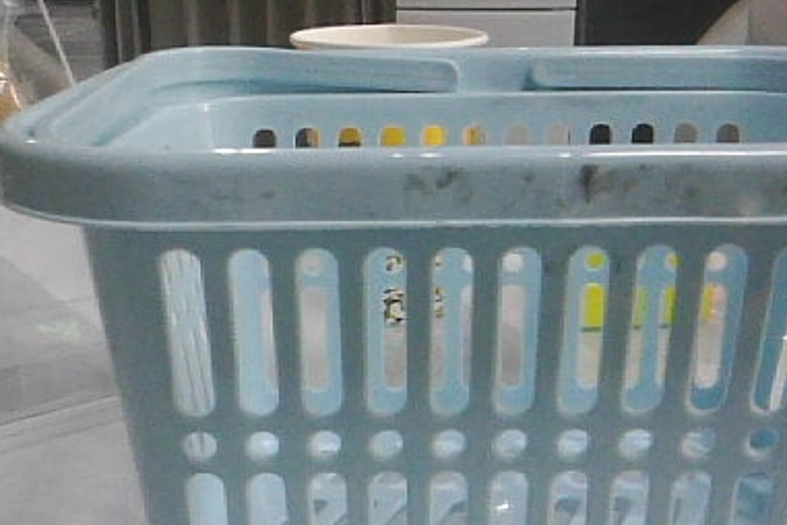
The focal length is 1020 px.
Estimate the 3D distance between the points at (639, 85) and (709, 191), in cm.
22.1
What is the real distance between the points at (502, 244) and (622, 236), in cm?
3.3
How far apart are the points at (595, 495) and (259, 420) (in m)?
0.11
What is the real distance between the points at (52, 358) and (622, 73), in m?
0.36
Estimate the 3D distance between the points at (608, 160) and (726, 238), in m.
0.05
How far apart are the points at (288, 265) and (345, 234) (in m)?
0.02
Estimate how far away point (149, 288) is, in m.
0.29
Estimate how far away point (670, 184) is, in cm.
25.5
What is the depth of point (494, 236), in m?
0.28
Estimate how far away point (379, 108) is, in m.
0.46
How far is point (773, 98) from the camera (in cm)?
45.2
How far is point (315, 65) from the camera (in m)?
0.46
